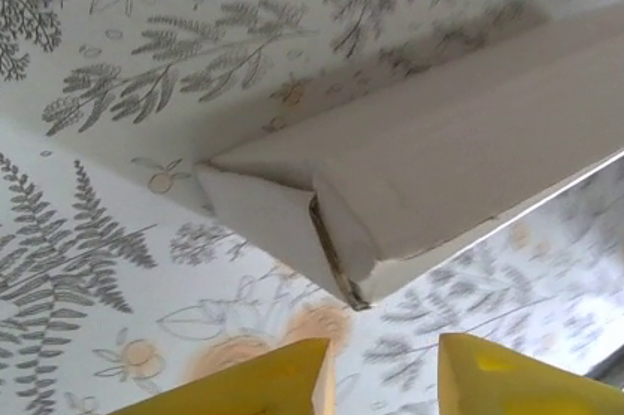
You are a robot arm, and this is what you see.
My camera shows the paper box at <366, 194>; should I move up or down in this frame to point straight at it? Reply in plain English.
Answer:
Looks like up.
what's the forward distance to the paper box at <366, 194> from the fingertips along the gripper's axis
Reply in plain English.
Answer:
1.1 in.
